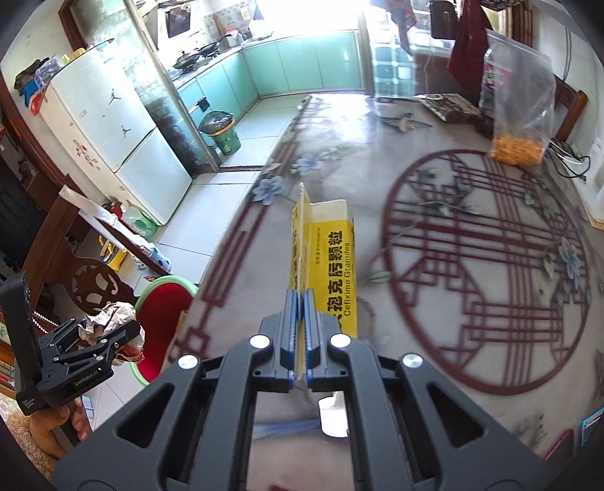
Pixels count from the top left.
Tell me the distance between the camera and the surface at (275,256). Answer: 318 mm
Tell me the distance between the camera and the tabletop near (453,302). Answer: 225 mm
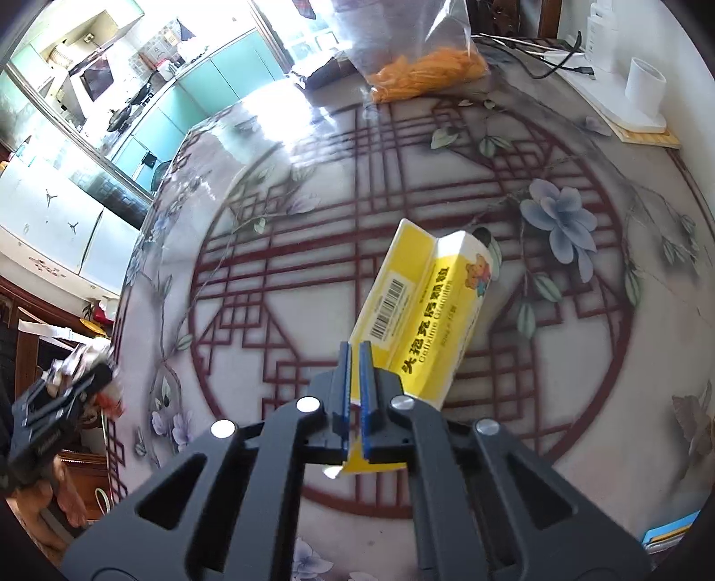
Tell me the distance between the camera and the light yellow carton near (425,322). Answer: 139 mm
Tell me the distance between the camera and the surface at (400,290). Answer: 151 mm
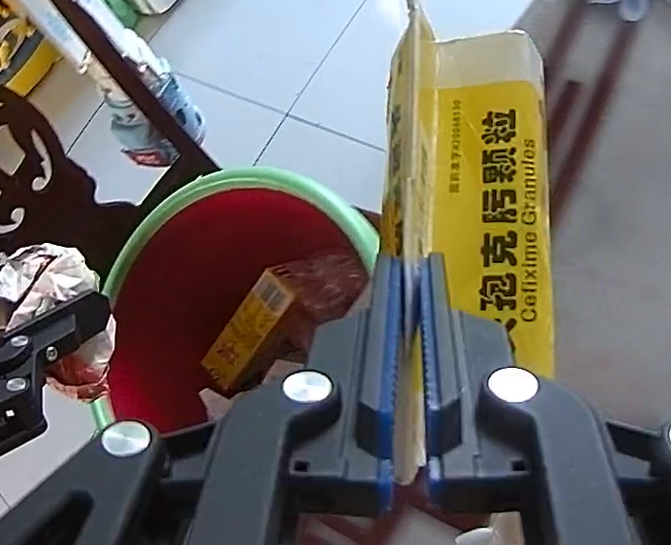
Tell me the distance between the camera and the flattened yellow medicine box near (492,193). Answer: 148 mm
Tell me the distance between the camera and the small yellow box near (249,332). Answer: 511 mm
